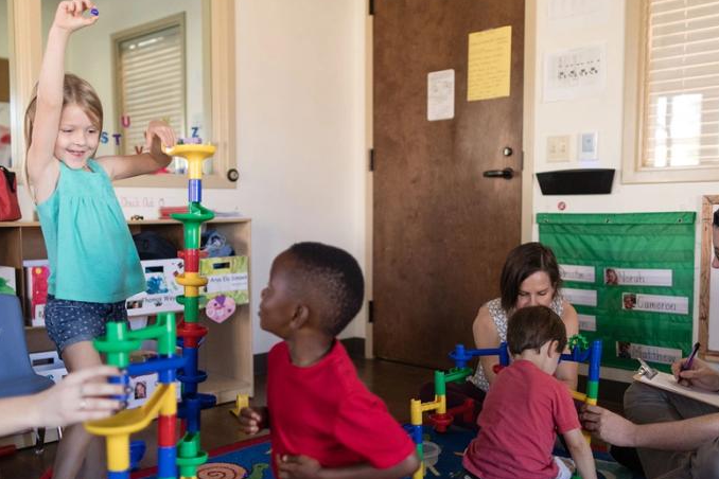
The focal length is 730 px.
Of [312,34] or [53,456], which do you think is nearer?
[53,456]

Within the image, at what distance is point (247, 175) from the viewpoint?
405cm

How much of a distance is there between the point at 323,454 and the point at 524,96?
9.40ft

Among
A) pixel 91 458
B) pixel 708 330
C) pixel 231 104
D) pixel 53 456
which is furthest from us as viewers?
pixel 231 104

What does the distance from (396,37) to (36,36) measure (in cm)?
205

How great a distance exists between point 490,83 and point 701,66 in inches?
41.0

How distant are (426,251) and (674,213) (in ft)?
4.59

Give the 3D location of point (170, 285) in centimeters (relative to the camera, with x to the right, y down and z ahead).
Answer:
(-85, 21, 324)

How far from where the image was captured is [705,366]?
2.61 m

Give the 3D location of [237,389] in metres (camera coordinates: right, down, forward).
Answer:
(-0.59, 0.72, 3.47)

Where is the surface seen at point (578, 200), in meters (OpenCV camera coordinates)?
(1.06, -0.19, 3.62)

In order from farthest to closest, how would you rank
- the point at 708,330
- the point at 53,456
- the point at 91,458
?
the point at 708,330 → the point at 53,456 → the point at 91,458

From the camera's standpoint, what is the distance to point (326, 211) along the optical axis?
176 inches

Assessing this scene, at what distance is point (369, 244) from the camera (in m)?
4.59

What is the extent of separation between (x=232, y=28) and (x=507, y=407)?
105 inches

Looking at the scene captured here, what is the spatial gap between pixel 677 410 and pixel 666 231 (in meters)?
1.07

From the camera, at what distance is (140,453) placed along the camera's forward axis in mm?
2233

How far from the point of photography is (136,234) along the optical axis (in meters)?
3.31

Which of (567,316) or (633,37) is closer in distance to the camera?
(567,316)

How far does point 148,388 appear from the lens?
309 centimetres

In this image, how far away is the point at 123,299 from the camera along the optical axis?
2003 millimetres

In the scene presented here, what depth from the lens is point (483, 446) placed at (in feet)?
7.38

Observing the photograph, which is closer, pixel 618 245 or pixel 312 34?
pixel 618 245
